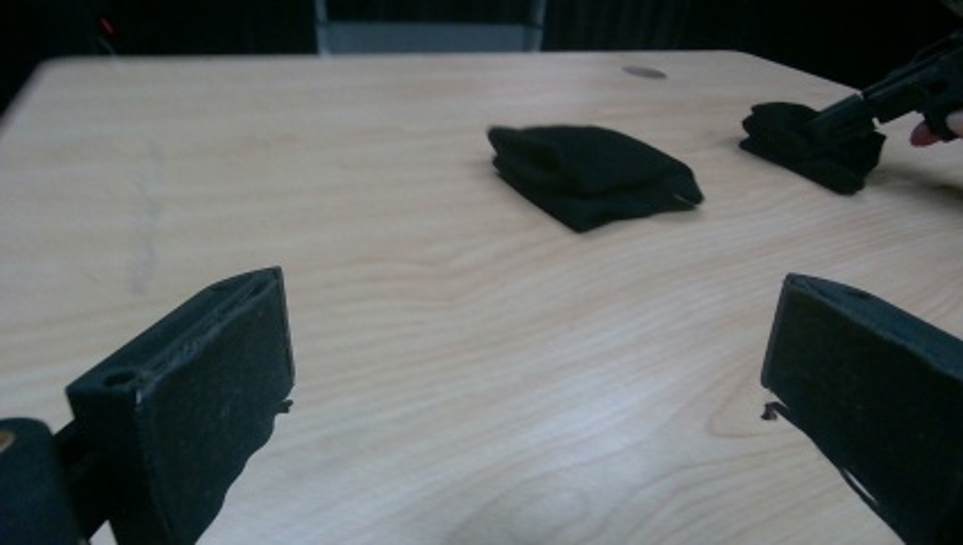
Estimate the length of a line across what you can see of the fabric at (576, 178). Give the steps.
Real span ≈ 11.2 cm
Edges: (503, 178), (693, 178)
Apparent span = 693 - 503 = 190 px
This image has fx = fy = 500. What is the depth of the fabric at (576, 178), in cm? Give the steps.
Depth = focal length · real span / apparent span = 500 · 11.2 / 190 = 29.5 cm
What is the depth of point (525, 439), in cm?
15.6
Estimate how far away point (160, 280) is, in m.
0.200
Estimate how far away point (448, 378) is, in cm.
17.4
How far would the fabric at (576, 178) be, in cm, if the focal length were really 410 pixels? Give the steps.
Depth = focal length · real span / apparent span = 410 · 11.2 / 190 = 24.2 cm
